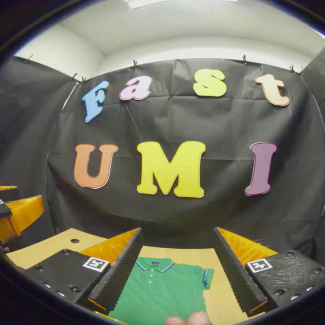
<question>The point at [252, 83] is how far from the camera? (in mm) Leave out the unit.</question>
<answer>681</answer>
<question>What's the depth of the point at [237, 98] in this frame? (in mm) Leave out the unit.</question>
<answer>711</answer>
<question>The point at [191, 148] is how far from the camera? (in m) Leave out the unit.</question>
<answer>0.73</answer>
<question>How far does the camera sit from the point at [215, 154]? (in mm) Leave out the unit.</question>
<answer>700</answer>
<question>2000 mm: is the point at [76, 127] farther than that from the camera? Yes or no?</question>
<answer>no</answer>
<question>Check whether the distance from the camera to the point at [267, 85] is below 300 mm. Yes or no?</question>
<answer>no</answer>
